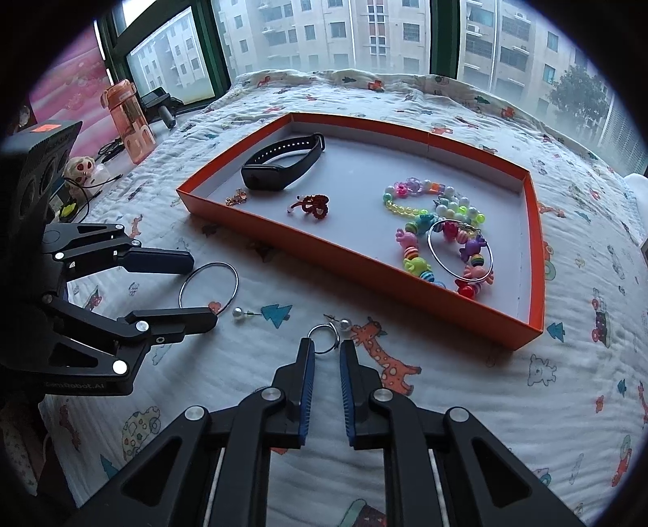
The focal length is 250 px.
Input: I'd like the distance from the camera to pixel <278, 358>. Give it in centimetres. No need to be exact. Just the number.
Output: 13
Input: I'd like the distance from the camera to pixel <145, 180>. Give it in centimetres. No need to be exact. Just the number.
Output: 30
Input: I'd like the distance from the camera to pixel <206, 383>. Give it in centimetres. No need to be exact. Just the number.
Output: 13
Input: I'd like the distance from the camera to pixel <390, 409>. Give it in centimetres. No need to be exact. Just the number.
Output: 7
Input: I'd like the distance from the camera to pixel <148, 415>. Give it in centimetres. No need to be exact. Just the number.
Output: 11
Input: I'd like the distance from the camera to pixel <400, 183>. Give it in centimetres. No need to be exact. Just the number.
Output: 20
